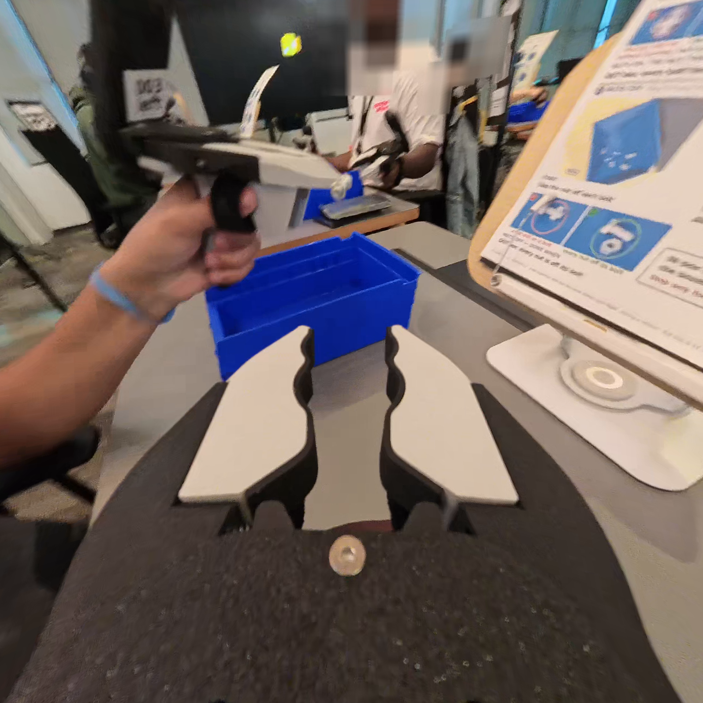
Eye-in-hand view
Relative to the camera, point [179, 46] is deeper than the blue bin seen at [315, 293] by 244.3 cm.
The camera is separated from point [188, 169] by 19.2 cm.
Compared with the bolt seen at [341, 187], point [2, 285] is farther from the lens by 254.4 cm.
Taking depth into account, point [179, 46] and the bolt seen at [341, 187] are 446.9 cm apart.
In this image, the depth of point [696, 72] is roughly 21.4 cm.
